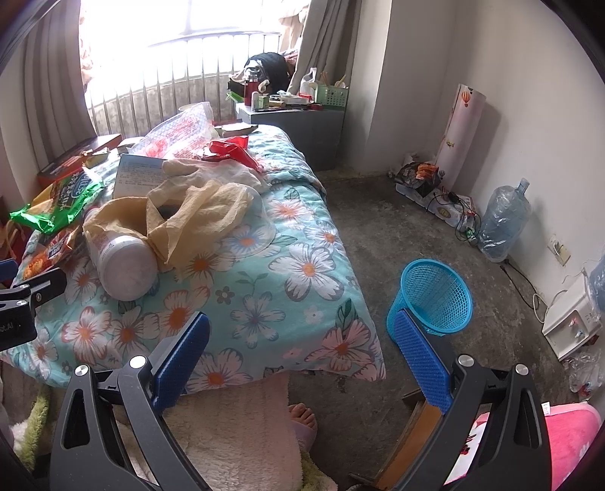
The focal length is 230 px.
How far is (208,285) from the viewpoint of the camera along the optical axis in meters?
0.215

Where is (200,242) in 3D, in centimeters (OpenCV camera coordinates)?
(-9.1, -0.7, 19.9)

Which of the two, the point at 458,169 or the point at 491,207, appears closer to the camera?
the point at 491,207

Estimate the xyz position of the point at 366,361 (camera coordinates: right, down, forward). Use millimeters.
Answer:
(70, 118, 218)

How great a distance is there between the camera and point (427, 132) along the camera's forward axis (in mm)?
1366

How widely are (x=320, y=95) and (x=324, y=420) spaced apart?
1.489m

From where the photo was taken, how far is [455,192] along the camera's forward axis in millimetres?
1328

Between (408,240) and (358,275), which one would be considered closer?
(358,275)

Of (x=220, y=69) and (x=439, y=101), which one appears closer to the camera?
(x=439, y=101)

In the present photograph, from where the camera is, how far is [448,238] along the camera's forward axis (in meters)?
1.080

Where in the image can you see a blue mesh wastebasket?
(435, 298)

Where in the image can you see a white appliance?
[571,325]

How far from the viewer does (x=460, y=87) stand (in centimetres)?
84.0

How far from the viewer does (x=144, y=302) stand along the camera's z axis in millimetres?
200

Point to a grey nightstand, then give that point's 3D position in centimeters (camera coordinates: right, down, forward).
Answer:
(299, 128), at (-0.2, -66.4, 115.2)

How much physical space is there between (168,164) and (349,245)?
0.841 m

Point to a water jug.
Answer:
(503, 219)

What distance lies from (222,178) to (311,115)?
106.8 cm

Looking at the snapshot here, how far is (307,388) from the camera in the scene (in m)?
0.580

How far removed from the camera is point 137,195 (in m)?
0.213

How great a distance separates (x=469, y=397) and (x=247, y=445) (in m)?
0.203
